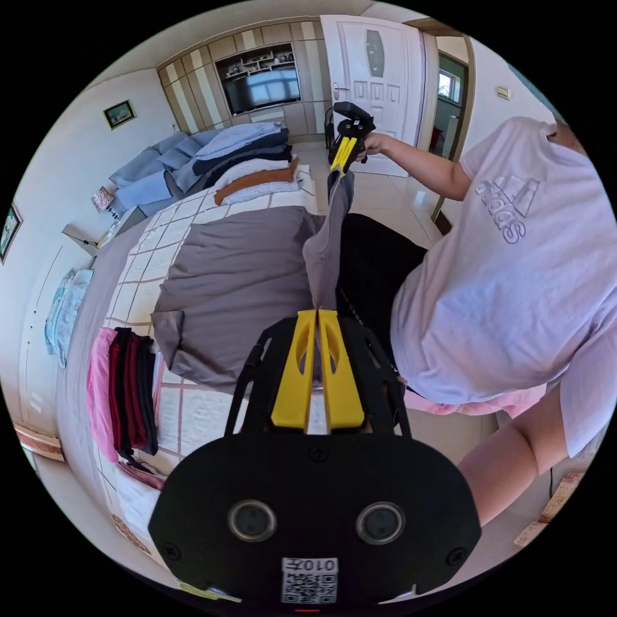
Query: Compute the norm of the vector from the surface at (x=374, y=159) to the surface at (x=180, y=230). (in millimetres)
Result: 2253 mm.
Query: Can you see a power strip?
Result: No.
Query: Where in the image do you see a quilted bed, and how far from the camera (in millimetres)?
Result: (x=193, y=418), 344 mm
